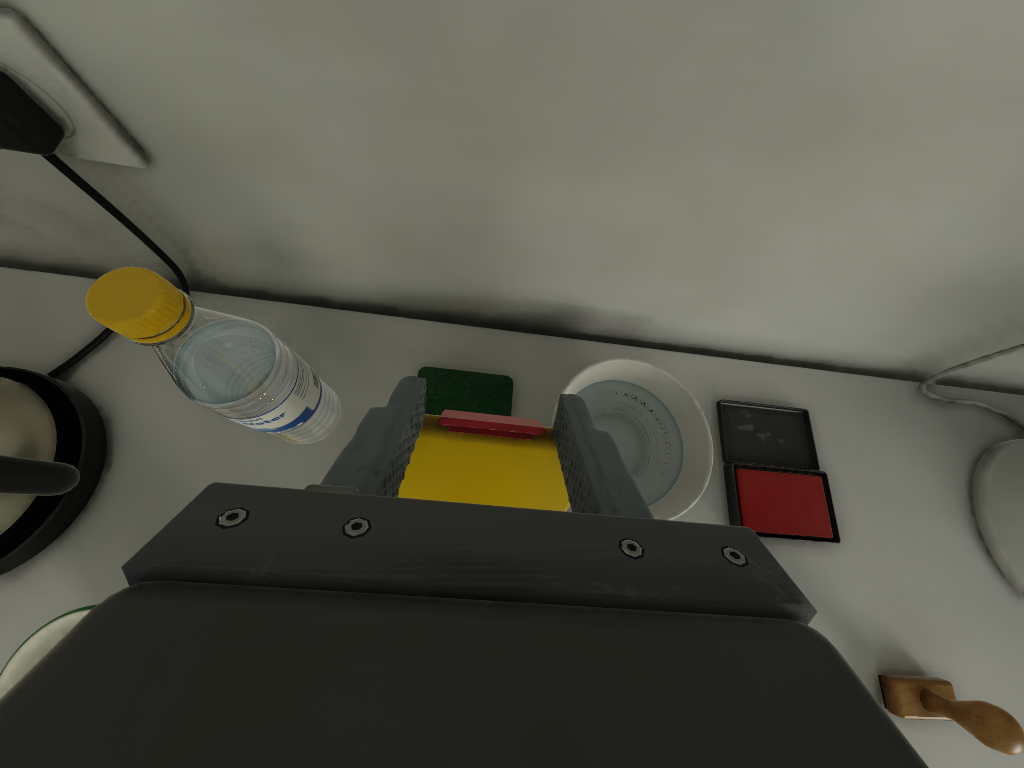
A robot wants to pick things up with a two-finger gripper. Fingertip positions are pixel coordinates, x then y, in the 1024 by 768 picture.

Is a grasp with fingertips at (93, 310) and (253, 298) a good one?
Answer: Yes

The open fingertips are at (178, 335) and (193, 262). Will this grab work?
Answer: No

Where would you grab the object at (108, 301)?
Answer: [[129, 366], [215, 288]]

